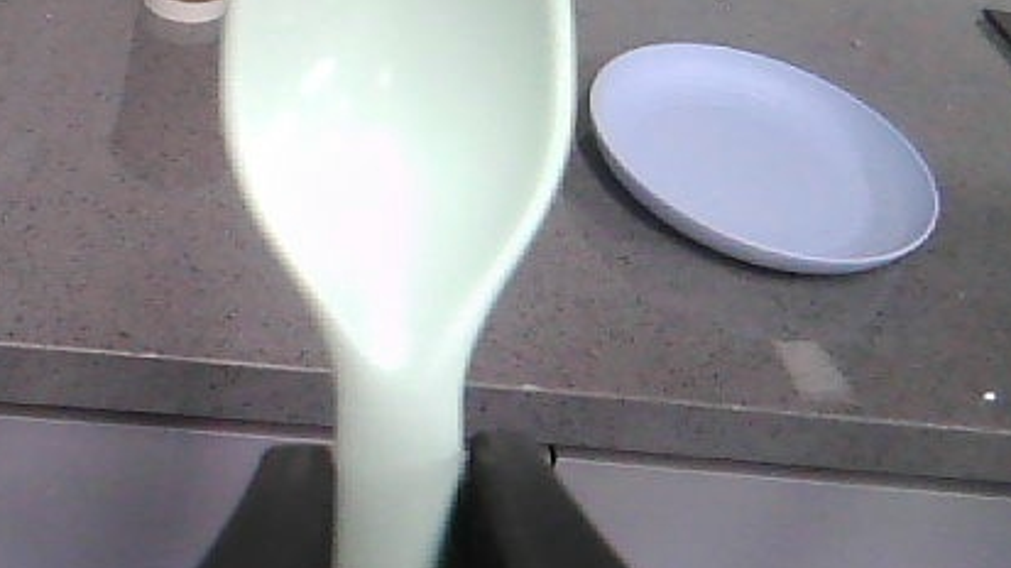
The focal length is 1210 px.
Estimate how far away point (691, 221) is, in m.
0.696
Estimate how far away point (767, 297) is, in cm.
70.0
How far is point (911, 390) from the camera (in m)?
0.663
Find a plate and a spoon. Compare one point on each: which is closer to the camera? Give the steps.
Plate: at (764, 160), depth ≈ 79.8 cm
Spoon: at (400, 55), depth ≈ 14.0 cm
Compare the depths: 14.0 < 79.8
Closer: spoon
